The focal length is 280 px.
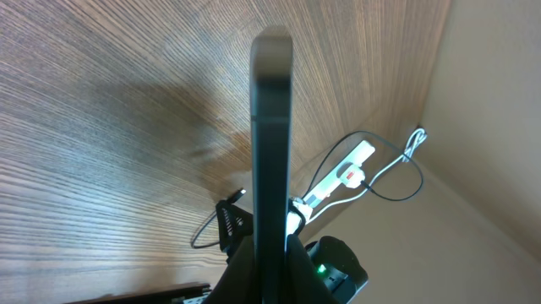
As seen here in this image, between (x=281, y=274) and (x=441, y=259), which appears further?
(x=441, y=259)

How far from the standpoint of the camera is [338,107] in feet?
1.482

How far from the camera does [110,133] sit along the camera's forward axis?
0.241 meters

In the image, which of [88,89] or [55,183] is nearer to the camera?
[88,89]

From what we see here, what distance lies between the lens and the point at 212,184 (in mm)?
394

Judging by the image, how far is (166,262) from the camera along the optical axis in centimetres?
48.1

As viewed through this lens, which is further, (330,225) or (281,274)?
(330,225)

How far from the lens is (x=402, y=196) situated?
98.2 centimetres

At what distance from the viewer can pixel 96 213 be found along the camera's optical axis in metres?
0.300

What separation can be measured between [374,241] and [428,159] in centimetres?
33.9

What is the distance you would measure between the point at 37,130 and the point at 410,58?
0.525m

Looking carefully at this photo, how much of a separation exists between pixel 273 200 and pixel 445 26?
55.7 cm

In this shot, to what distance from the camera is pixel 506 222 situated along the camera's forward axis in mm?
797

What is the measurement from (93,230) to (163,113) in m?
0.175

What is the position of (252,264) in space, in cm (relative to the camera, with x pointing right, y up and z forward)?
(-0.5, -3.0, 7.4)

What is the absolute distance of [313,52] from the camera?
1.066 feet

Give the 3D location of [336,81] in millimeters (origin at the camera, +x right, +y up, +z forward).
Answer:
(95, 103, 396)

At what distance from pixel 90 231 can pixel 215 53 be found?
25.0cm

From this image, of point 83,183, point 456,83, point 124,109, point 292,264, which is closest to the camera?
point 292,264

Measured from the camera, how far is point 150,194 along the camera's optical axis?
0.332 m

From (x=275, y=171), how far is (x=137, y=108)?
0.714ft

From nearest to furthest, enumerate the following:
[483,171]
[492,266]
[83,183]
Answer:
[83,183] < [483,171] < [492,266]

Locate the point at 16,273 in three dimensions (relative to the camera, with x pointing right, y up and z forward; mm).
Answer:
(-276, -131, 294)
